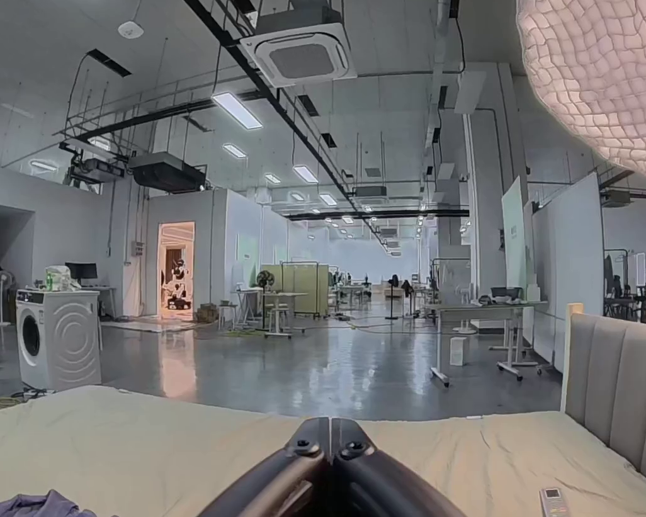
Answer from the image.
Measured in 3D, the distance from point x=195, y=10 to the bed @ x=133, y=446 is 376 cm.
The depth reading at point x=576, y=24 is 73 cm.
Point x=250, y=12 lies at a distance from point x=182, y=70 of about 212 cm.
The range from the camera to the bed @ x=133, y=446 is 84 cm.
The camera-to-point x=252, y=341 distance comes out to 554 cm.
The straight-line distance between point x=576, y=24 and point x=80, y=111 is 939 cm.
